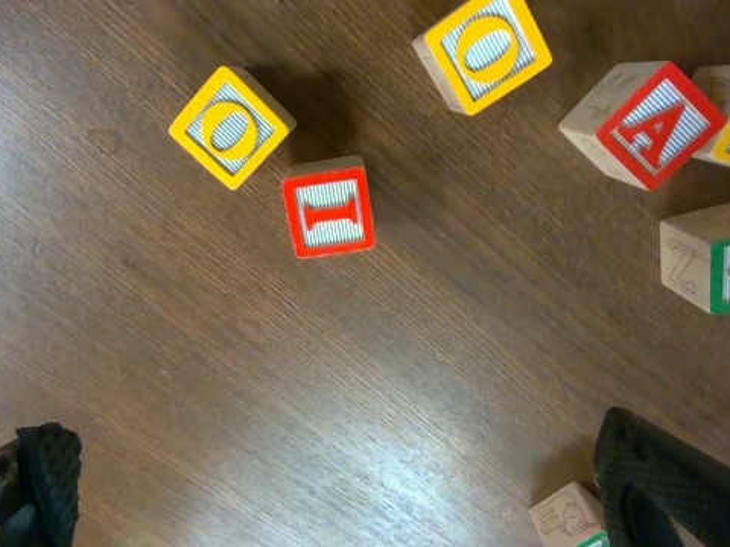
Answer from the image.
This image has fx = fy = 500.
Any idea how far pixel 671,158 is from pixel 61,363 (cm)? Leave out the unit.
26.8
Is pixel 105,339 more distant from the camera than 34 centimetres? Write 1 for yes and 0 for no.
0
So how far away from us is pixel 583,184 in this picture (cm)? Leave out the unit.
20.5
